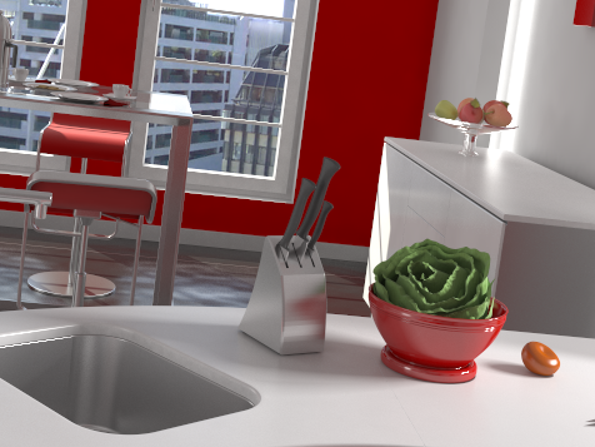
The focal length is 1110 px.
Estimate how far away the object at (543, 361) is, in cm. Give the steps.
Opposite edges: (522, 360), (559, 360)
Physical size: about 6.3 cm
Size in pixels = 559 - 522 = 37 px
Distance from the camera = focal length * physical size / size in pixels = 1110 * 6.3 / 37 = 189.0 cm
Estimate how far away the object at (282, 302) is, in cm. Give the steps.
Opposite edges: (275, 236), (275, 351)
Physical size: about 19.4 cm
Size in pixels = 351 - 236 = 115 px
Distance from the camera = focal length * physical size / size in pixels = 1110 * 19.4 / 115 = 187.3 cm
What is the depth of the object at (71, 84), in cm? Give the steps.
Opposite edges: (41, 82), (100, 85)
Physical size: about 24.5 cm
Size in pixels = sqrt((100 - 41)^2 + (85 - 82)^2) = 59 px
Distance from the camera = focal length * physical size / size in pixels = 1110 * 24.5 / 59 = 460.9 cm
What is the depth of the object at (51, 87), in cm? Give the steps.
Opposite edges: (24, 87), (76, 87)
Physical size: about 19.8 cm
Size in pixels = 76 - 24 = 52 px
Distance from the camera = focal length * physical size / size in pixels = 1110 * 19.8 / 52 = 422.7 cm
